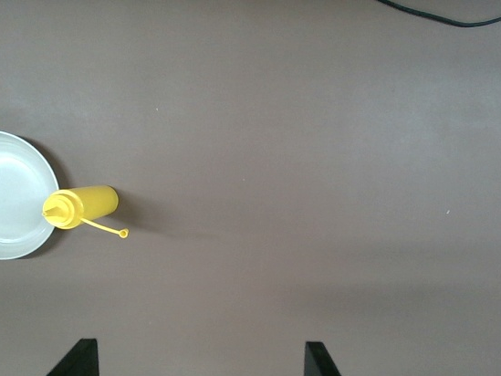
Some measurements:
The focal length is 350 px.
Moving forward 0.1 meters along where it's aimed, does the hand stay short of the yellow squeeze bottle? Yes or no?
Answer: yes
What is the lateral distance, with direction, from the gripper tips to the yellow squeeze bottle? No need to be exact.
Answer: The side offset from the fingertips to the yellow squeeze bottle works out to 0.17 meters left.
